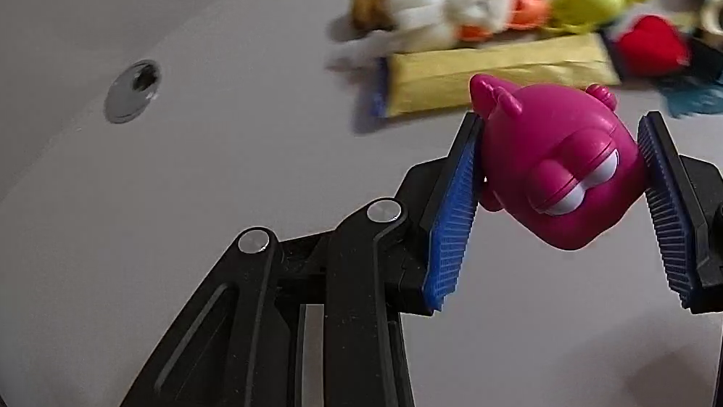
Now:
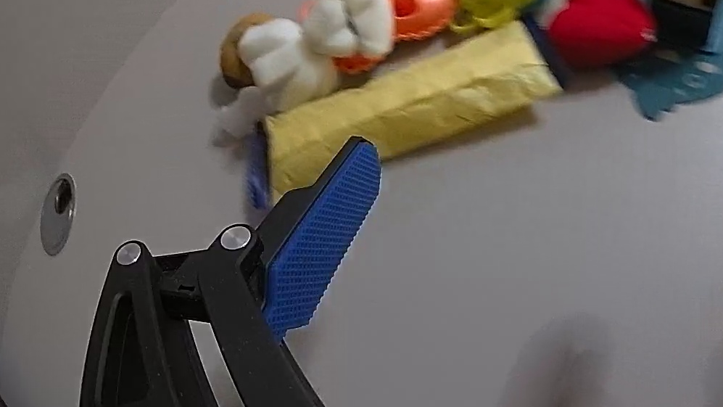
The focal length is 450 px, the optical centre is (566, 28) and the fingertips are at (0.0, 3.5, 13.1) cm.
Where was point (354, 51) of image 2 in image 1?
[478, 23]
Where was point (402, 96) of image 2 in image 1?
[511, 60]
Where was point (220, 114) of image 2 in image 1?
[343, 46]
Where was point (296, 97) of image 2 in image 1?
[426, 45]
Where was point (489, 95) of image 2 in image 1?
[569, 74]
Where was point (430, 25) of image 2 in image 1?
[530, 22]
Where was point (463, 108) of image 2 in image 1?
[549, 77]
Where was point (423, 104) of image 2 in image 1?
[524, 69]
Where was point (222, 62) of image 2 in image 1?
[355, 8]
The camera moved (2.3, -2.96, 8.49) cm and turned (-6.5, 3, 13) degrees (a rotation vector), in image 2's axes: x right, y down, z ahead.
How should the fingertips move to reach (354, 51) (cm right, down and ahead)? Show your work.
In image 1: (478, 23)
Lens distortion: too large to triangulate
Estimated depth ≈ 18.0 cm
Right of the camera ≈ -9.2 cm
Down from the camera ≈ 1.0 cm
Offset = (right, down, depth) − fingertips = (-9.2, 1.0, 18.0) − (0.0, 3.5, 13.1) = (-9.2, -2.5, 4.9) cm
Between the fingers? no
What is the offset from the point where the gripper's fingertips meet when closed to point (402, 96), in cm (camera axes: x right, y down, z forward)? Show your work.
In image 1: (511, 60)
Lens distortion: too large to triangulate
Estimated depth ≈ 17.0 cm
Right of the camera ≈ -6.6 cm
Down from the camera ≈ 2.8 cm
Offset = (right, down, depth) − fingertips = (-6.6, 2.8, 17.0) − (0.0, 3.5, 13.1) = (-6.6, -0.7, 3.9) cm
Between the fingers? no
